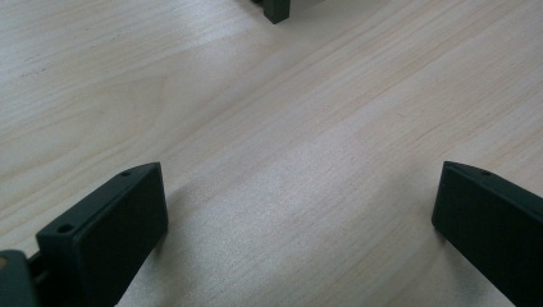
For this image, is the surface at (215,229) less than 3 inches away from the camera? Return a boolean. False
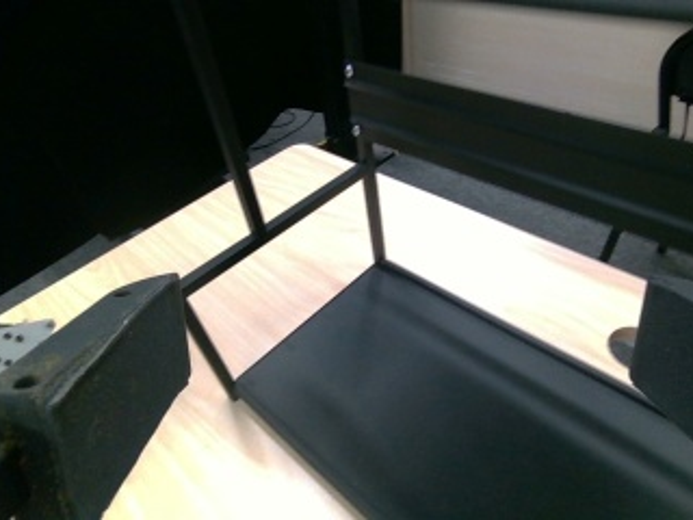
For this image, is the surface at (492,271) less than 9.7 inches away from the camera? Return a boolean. False
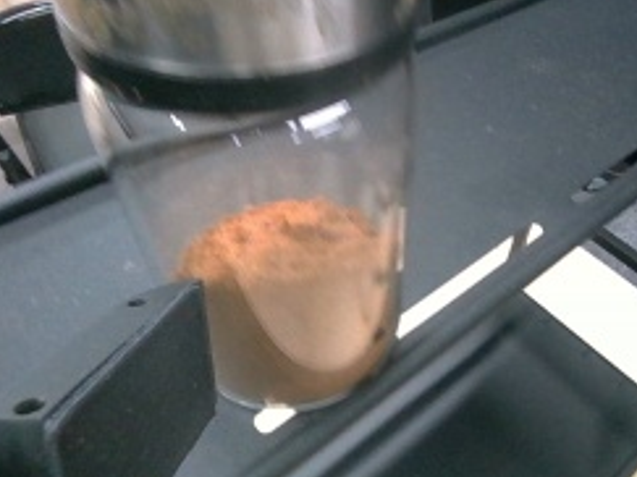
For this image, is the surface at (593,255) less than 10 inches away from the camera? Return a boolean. False
